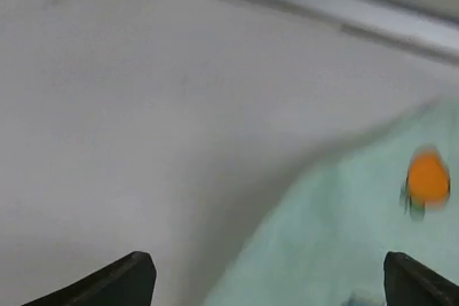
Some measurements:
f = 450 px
1. How far do I shift left or right to line up with the metal strip at (395, 16)?
89 mm to the right.
2. What is the depth gap between the gripper fingertips and the metal strip at (395, 16), along the approach direction only?
Something like 237 mm.
